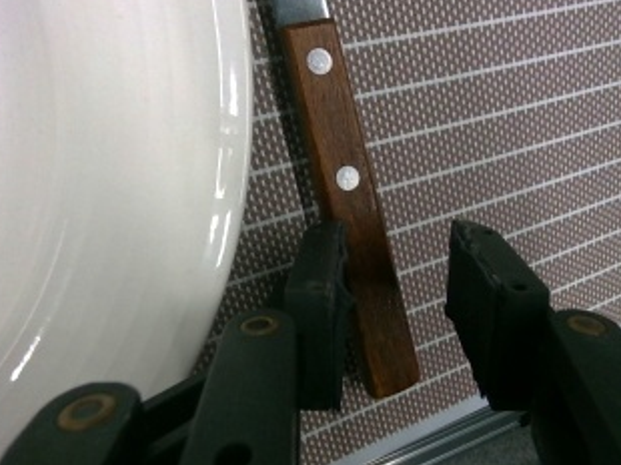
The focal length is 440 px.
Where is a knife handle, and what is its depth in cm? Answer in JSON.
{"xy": [335, 141], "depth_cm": 10.6}
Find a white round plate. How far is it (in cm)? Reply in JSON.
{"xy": [95, 77], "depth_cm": 7.0}
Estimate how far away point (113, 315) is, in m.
0.07
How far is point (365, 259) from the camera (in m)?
0.10
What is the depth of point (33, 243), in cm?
7.5
